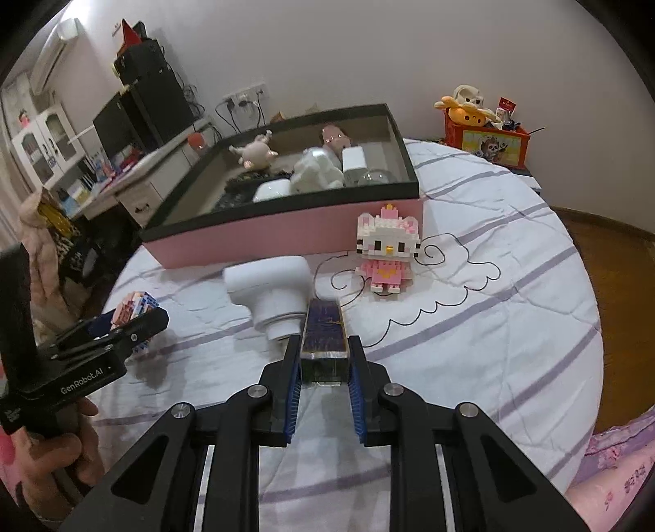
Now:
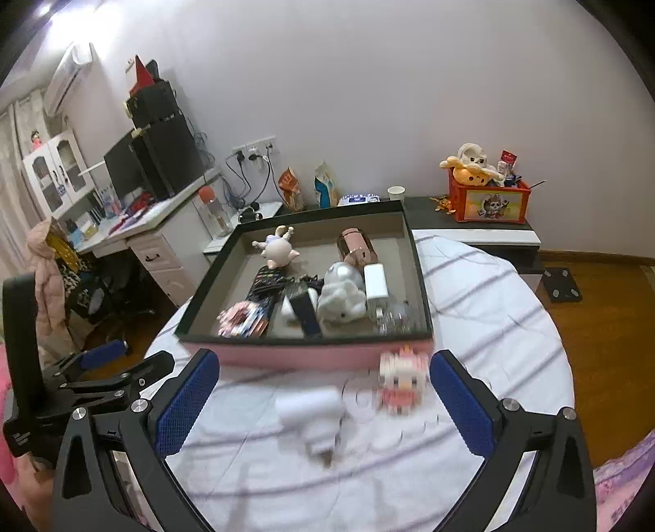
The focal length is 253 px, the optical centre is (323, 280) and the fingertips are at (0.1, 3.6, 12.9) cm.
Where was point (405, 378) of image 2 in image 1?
[389, 241]
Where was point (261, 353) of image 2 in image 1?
[226, 233]
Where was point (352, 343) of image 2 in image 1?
[324, 204]
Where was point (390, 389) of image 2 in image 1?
[372, 257]
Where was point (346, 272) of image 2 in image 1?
[322, 153]
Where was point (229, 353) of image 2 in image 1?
[194, 242]
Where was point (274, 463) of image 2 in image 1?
[226, 367]
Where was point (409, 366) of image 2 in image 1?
[394, 226]
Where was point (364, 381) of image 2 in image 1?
[342, 261]
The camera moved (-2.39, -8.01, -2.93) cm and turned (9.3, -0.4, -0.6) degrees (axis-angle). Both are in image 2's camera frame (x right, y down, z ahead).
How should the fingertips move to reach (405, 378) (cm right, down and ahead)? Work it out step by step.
In image 1: (389, 241)
Lens distortion: too large to triangulate
Estimated depth ≈ 18.9 cm
Right of the camera ≈ 6.8 cm
Down from the camera ≈ 8.1 cm
Offset = (right, down, depth) - fingertips = (6.8, 8.1, 18.9) - (0.1, 3.6, 12.9) = (6.7, 4.5, 6.0) cm
Between the fingers? no
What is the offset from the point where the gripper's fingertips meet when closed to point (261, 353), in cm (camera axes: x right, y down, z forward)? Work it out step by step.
In image 1: (226, 233)
Lens distortion: too large to triangulate
Estimated depth ≈ 23.9 cm
Right of the camera ≈ -6.1 cm
Down from the camera ≈ 7.3 cm
Offset = (right, down, depth) - fingertips = (-6.1, 7.3, 23.9) - (0.1, 3.6, 12.9) = (-6.2, 3.7, 11.0) cm
Between the fingers? no
